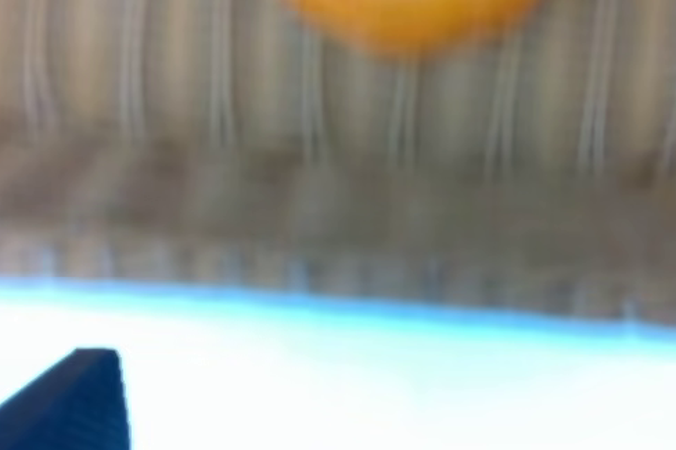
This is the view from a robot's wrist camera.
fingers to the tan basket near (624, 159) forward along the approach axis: 13 cm.
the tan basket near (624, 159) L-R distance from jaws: 6 cm right.
